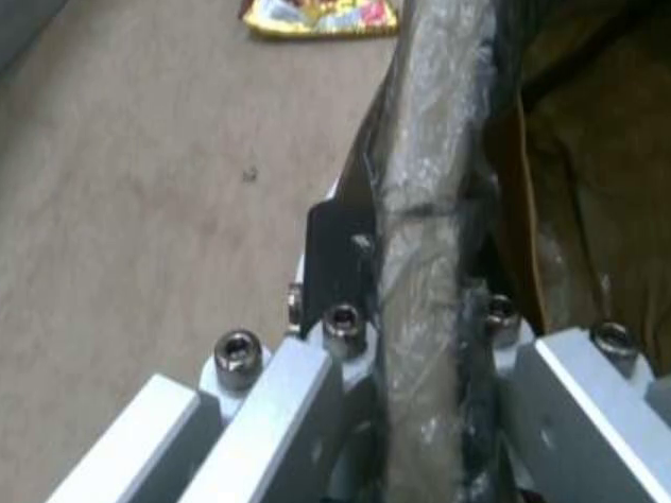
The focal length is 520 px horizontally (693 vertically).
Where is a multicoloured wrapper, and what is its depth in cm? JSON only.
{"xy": [320, 9], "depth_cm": 66.5}
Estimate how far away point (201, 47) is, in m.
0.687
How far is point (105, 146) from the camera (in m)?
0.623
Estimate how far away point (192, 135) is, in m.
0.615
